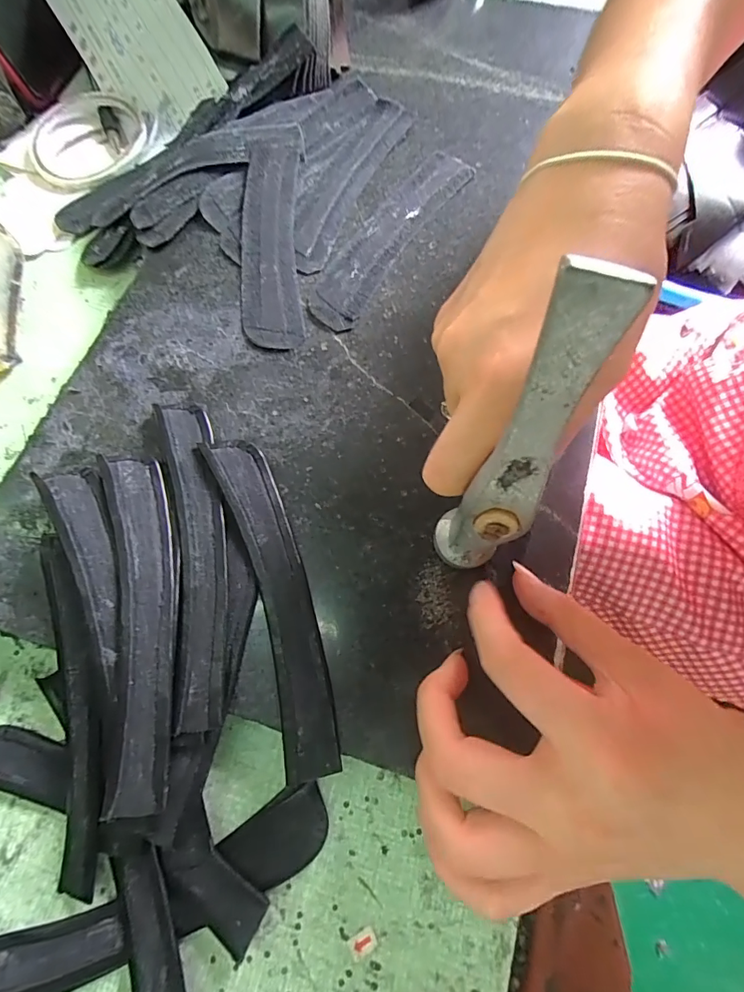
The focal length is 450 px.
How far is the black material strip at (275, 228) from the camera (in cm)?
29.3
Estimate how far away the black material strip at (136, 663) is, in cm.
20.7
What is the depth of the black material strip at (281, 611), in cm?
22.0
